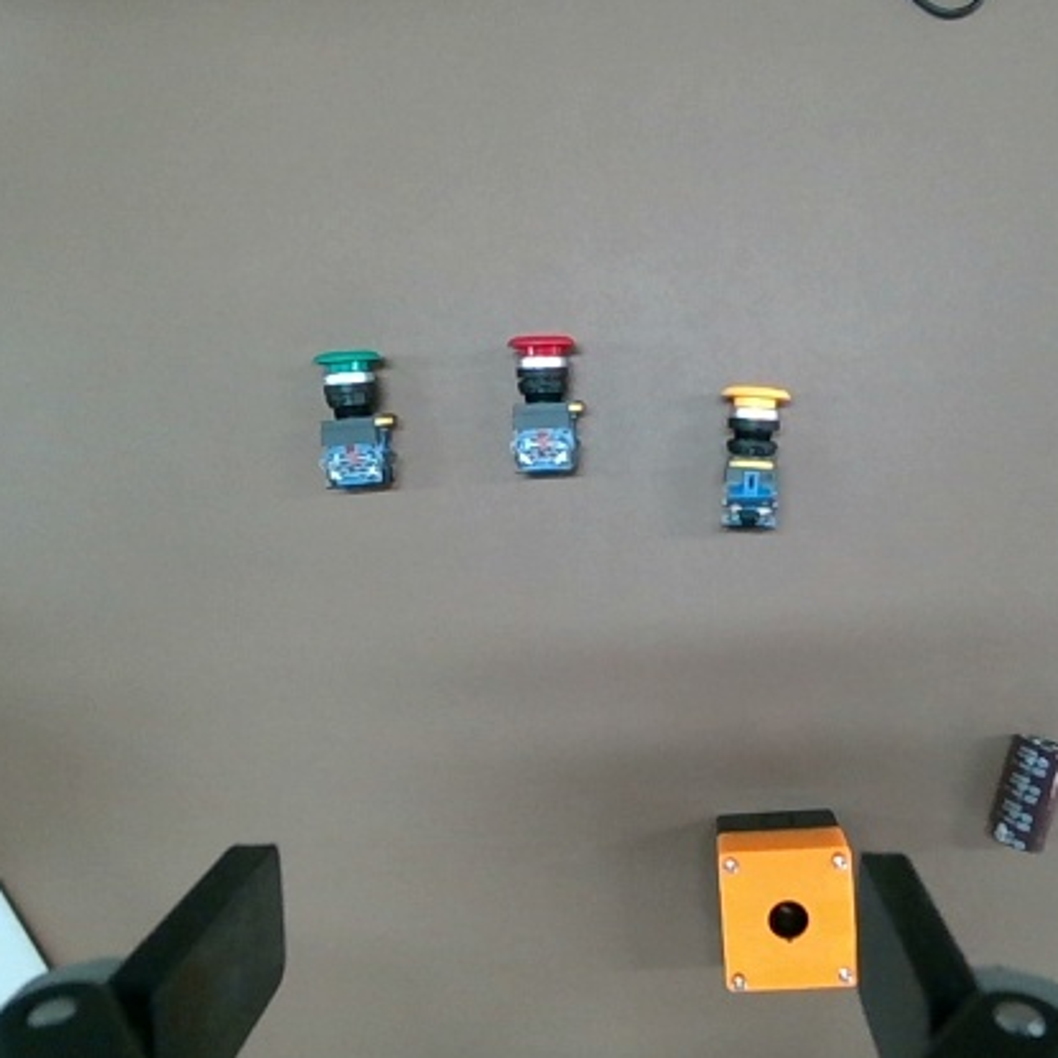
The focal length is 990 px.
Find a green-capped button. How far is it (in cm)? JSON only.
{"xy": [353, 411], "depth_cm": 56.9}
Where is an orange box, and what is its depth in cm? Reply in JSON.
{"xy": [783, 908], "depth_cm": 54.3}
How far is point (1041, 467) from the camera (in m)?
0.57
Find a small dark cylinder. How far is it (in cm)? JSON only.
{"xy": [1028, 786], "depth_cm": 56.3}
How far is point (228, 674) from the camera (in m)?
0.60
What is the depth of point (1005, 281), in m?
0.57
